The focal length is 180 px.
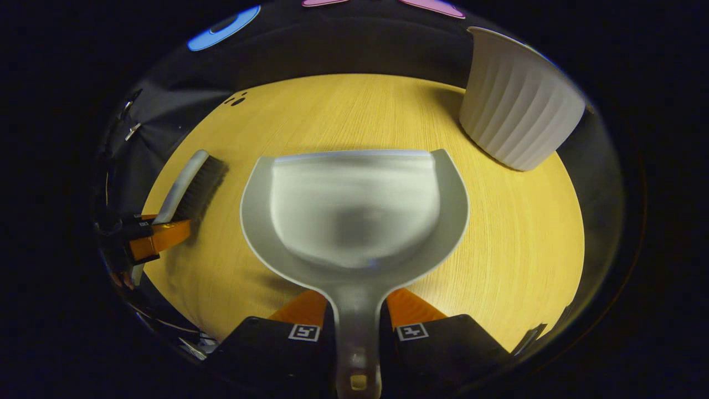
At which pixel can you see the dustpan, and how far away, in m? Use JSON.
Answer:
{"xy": [354, 216], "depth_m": 0.165}

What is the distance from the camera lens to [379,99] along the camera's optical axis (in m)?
0.295

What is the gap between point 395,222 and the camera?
0.159m

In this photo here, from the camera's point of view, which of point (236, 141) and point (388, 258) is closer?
point (388, 258)

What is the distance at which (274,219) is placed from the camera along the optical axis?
0.166 meters

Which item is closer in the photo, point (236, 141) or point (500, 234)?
point (500, 234)

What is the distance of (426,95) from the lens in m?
0.307

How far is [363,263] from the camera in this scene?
0.473ft

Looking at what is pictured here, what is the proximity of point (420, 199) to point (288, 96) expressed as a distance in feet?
1.349

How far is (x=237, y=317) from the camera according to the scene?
5.16 inches

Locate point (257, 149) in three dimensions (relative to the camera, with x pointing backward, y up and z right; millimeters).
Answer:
(-253, 104, -164)

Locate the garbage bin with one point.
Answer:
(517, 99)

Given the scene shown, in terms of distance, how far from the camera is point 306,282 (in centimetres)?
11.1

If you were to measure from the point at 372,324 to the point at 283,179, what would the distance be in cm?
17.3

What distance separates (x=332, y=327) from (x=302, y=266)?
7.2 cm

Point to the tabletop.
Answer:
(520, 238)

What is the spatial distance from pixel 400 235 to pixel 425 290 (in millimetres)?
67

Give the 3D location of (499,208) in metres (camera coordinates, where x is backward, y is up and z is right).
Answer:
(-0.172, -0.006, 0.185)

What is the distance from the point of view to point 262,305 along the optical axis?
141 millimetres

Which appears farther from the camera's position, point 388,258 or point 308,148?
point 308,148
